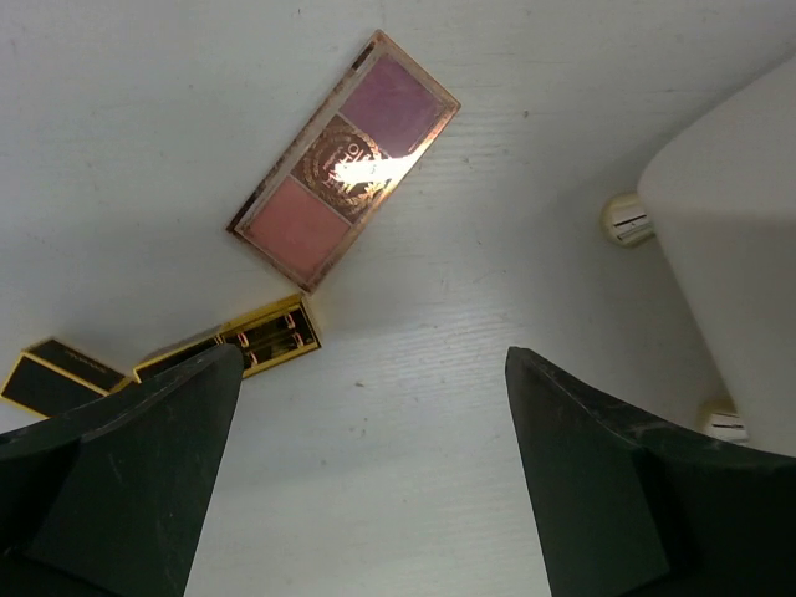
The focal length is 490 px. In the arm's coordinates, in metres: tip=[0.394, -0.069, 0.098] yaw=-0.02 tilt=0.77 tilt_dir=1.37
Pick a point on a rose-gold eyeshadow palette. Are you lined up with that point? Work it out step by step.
Rose-gold eyeshadow palette: pixel (386, 111)
Going straight down, the gripper lands at: (350, 318)
Gap right in the picture ≈ 0.016 m
Gap up in the picture ≈ 0.090 m
Picture right, in the arm's axes = (cos(yaw), sin(yaw)) = (cos(-0.02), sin(-0.02)) = (1.000, -0.020)
Picture up, in the arm's axes = (-sin(yaw), cos(yaw)) = (0.020, 1.000)
Move = gap right × picture right + gap up × picture up = 0.016 × (1.000, -0.020) + 0.090 × (0.020, 1.000) = (0.018, 0.090) m
Target = tip + move = (0.394, -0.069) + (0.018, 0.090) = (0.412, 0.021) m
Distance to move = √(0.018² + 0.090²) = 0.092 m
Lined up (within 0.02 m)? 0.092 ≥ 0.02, so no
